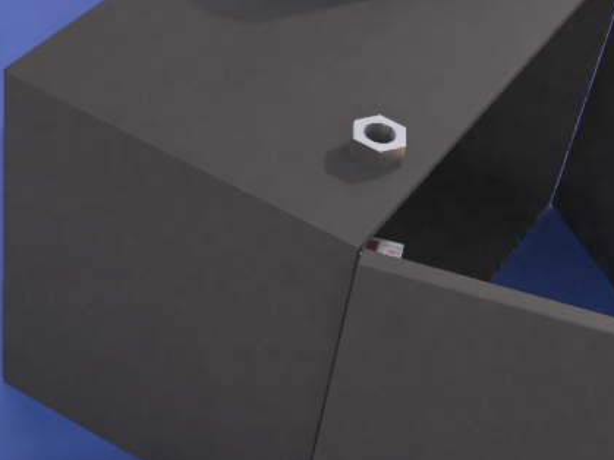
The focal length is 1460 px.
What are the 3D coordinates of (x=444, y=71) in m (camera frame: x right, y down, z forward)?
(0.092, -0.107, 0.981)

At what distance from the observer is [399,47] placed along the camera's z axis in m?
0.994

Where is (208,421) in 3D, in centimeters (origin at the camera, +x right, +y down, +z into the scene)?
(-6.7, 13.0, 99.3)

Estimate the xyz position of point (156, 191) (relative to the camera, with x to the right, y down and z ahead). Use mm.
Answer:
(-92, -24, 896)

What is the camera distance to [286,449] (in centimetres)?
96.6

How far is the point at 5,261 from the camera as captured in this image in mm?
1014

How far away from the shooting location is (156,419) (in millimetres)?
1023

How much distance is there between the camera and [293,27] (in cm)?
99.4

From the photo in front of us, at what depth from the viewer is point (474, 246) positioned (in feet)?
4.205

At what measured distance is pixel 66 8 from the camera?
1.474 meters

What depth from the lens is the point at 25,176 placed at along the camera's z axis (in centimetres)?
95.3

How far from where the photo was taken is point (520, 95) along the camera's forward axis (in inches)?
51.12
